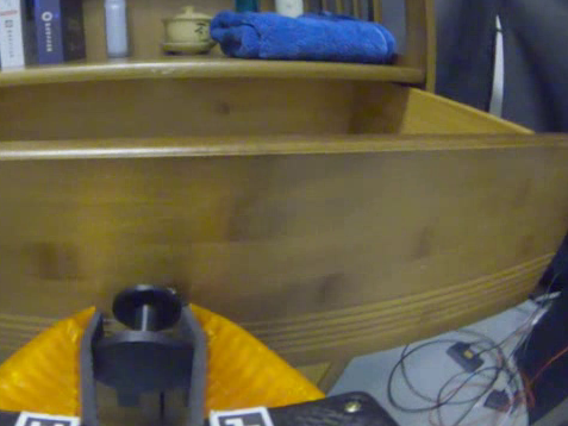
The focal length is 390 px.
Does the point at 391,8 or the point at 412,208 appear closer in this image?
the point at 412,208

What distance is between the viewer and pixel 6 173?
0.112m

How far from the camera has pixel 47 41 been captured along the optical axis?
0.375 metres

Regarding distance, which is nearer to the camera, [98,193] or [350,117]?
[98,193]

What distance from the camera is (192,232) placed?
147 mm

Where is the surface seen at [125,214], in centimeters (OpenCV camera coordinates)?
(-5.8, 0.1, 13.5)

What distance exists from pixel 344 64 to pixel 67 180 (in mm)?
325

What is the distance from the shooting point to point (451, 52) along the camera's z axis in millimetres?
836

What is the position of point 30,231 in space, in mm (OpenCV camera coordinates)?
(-95, 11, 126)

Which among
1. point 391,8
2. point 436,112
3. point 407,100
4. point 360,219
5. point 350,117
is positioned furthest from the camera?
point 391,8

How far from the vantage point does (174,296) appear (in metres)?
0.150

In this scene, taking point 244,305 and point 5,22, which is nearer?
point 244,305

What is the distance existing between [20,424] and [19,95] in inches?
16.48

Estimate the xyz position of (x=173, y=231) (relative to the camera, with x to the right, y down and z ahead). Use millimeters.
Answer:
(-42, 8, 144)

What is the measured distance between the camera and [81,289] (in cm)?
14.4

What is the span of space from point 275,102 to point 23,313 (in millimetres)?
371

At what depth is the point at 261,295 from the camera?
17.2cm

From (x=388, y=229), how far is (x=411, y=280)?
46mm

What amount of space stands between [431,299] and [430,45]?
0.278 meters

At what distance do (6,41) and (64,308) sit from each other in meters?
0.445

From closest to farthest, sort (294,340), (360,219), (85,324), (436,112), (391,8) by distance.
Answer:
(85,324), (360,219), (294,340), (436,112), (391,8)

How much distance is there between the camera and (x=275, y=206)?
0.151m

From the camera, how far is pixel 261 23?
1.106 ft
